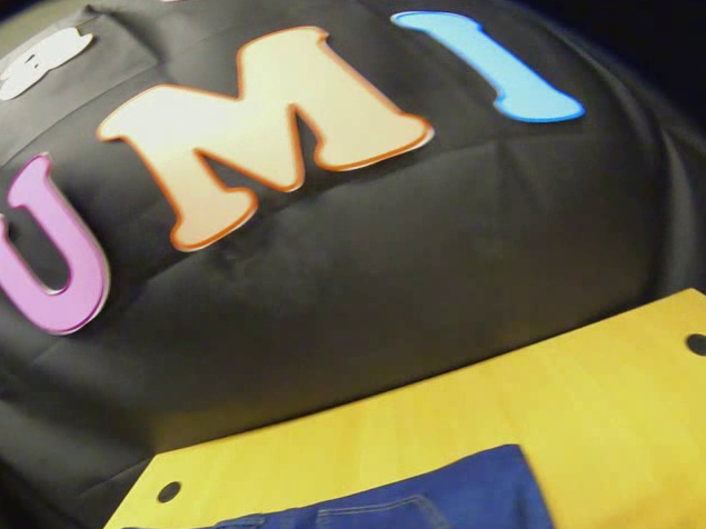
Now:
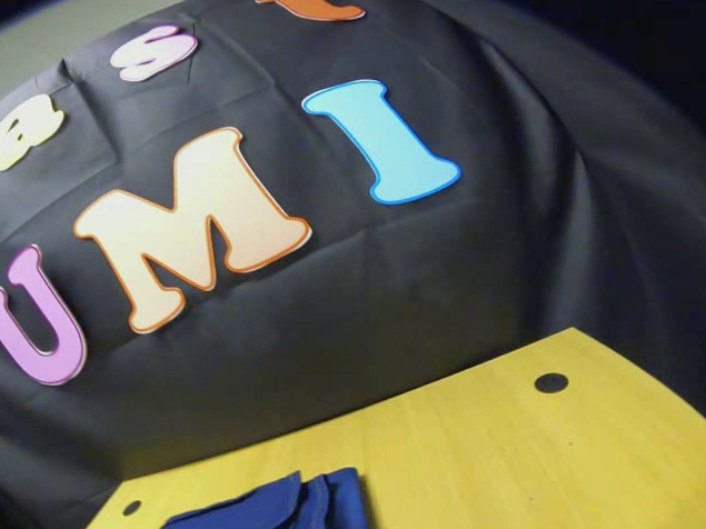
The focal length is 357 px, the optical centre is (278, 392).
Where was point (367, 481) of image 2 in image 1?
[528, 457]
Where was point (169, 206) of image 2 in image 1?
[234, 94]
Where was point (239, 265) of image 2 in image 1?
[336, 161]
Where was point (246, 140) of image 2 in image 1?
[332, 39]
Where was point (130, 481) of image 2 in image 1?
[167, 455]
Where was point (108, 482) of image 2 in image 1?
[138, 456]
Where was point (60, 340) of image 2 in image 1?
[75, 271]
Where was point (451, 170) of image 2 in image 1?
[574, 105]
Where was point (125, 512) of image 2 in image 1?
[160, 497]
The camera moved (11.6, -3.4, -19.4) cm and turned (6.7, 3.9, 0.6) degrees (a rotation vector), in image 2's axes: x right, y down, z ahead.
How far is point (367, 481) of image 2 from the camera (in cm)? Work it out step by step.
Same point in image 1: (528, 457)
Lens distortion: too large to triangulate
Depth by eye ≈ 52.4 cm
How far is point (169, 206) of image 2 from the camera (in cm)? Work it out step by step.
Same point in image 1: (234, 94)
Lens distortion: too large to triangulate
Depth by eye ≈ 55.9 cm
